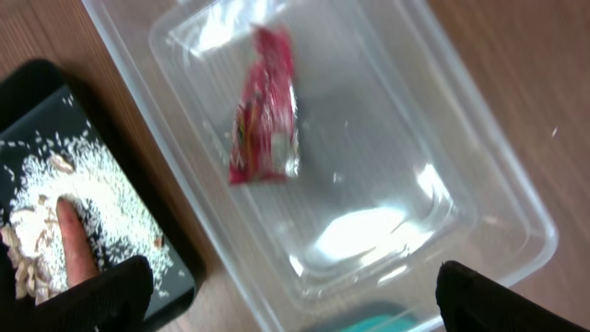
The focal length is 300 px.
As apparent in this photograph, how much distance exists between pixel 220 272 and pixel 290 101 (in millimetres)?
180

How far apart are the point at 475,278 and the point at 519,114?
26.0 cm

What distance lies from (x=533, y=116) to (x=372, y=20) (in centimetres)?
17.1

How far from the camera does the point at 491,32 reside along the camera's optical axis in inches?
10.71

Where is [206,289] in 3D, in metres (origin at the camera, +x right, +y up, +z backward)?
(-0.090, -0.122, -0.299)

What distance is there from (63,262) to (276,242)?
22.5 cm

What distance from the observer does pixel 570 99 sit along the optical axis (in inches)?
10.51

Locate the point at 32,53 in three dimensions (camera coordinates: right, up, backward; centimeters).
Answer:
(-27.8, 11.9, -31.3)

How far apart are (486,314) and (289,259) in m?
0.230

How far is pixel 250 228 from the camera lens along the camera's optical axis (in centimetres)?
29.3

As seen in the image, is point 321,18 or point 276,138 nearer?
point 276,138

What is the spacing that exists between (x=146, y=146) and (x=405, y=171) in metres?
0.256

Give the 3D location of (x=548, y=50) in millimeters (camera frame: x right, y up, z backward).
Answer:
(229, 106, -268)

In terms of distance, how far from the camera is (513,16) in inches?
10.64

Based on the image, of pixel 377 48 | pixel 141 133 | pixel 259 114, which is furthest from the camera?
pixel 141 133

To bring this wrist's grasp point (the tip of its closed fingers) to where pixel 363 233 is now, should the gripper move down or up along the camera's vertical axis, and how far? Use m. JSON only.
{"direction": "down", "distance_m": 0.029}

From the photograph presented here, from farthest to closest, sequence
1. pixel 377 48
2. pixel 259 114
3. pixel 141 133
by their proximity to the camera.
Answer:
1. pixel 141 133
2. pixel 377 48
3. pixel 259 114

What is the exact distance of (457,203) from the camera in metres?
0.275

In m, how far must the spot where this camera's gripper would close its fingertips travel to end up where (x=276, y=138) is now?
0.176

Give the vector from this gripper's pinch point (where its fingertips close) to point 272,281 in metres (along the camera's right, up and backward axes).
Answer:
(-0.022, -0.078, -0.197)

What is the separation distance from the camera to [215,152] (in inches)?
11.62

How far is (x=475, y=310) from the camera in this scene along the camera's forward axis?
7.7 centimetres

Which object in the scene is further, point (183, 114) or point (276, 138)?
point (183, 114)

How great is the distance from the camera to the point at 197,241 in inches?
11.77

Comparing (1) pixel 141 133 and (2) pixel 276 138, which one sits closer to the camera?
(2) pixel 276 138

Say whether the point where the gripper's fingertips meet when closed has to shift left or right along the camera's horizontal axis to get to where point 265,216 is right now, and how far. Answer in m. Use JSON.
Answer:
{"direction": "left", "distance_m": 0.029}

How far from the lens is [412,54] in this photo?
278 mm
